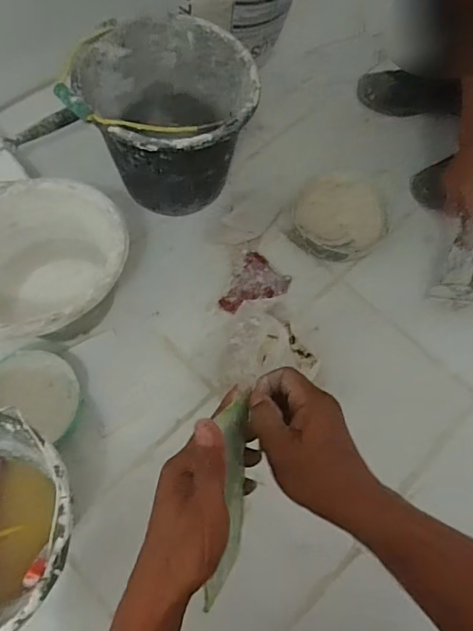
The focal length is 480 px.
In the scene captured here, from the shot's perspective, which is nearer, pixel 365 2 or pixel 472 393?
pixel 472 393

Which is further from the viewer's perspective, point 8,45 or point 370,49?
point 370,49

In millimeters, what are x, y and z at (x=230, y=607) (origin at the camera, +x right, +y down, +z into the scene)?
(-8, 405, 664)

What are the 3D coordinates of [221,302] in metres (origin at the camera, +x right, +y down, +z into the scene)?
(-0.027, -0.023, 0.833)

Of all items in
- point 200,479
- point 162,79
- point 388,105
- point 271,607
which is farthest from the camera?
point 388,105

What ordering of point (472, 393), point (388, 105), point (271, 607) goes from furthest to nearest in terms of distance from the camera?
1. point (388, 105)
2. point (472, 393)
3. point (271, 607)

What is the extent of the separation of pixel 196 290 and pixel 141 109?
35.9 centimetres

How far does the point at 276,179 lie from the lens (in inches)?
37.21

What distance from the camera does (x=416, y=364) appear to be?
80.8cm

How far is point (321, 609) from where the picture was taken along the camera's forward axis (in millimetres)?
665

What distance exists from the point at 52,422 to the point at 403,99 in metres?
0.967

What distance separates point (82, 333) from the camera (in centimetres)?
79.6

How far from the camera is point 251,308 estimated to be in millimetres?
708

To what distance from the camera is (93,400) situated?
2.483 feet

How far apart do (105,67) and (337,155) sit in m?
0.485

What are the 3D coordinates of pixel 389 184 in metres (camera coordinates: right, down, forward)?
(0.306, -0.263, 0.960)

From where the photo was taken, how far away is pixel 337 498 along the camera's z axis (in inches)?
14.12

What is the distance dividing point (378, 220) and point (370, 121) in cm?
32.7

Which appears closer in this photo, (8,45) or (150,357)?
(150,357)

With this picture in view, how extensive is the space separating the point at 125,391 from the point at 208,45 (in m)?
0.604

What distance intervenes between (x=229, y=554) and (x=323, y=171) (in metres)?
0.774

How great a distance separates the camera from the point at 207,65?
2.789 feet

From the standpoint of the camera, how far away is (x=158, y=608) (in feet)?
1.038
